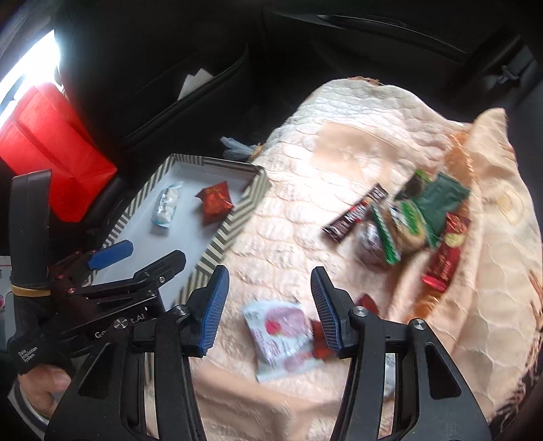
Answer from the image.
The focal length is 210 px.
Input: Find the distance between pixel (182, 277) and the camera. Answer in centimeters.
Output: 24.5
Input: Which is nearer to us in this shot, pixel (219, 54) or pixel (127, 259)?
Output: pixel (127, 259)
Input: In this image, is pixel (306, 71) over 33 cm away from the camera?
Output: Yep.
Input: Determine whether pixel (292, 396) is located at a distance greater than 7 cm from the camera.
Output: Yep.
